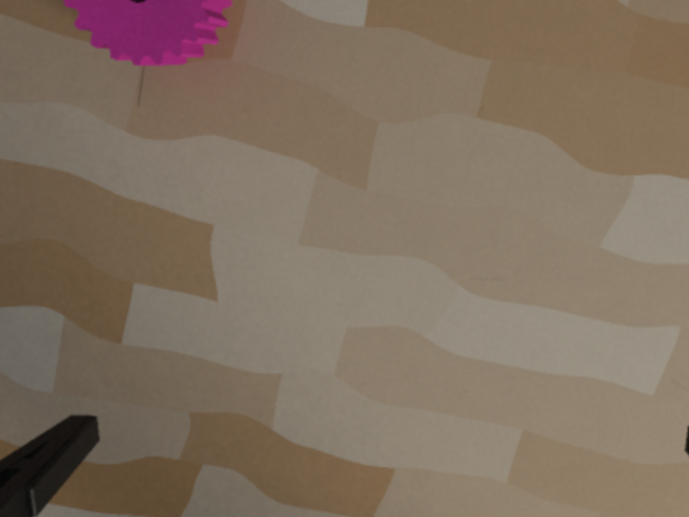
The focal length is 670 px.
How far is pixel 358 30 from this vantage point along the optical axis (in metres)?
0.190

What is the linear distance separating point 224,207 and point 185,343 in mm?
47

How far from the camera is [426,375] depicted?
218 millimetres

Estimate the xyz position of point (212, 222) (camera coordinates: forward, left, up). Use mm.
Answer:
(208, 40, 11)

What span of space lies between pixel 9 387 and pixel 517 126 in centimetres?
18.3

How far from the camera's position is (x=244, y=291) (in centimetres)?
21.3

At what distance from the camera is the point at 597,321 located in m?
0.210

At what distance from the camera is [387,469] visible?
9.00 inches

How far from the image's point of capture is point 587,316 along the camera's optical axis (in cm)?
21.0

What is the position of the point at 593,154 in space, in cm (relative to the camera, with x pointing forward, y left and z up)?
(19.6, -7.4, 3.1)

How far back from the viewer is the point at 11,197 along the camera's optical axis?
208mm

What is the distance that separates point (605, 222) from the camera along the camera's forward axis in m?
0.201

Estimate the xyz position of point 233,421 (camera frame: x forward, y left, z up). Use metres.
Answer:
(0.226, 0.037, -0.054)

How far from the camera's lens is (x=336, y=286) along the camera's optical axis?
0.693ft

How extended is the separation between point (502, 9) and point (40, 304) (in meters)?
0.167
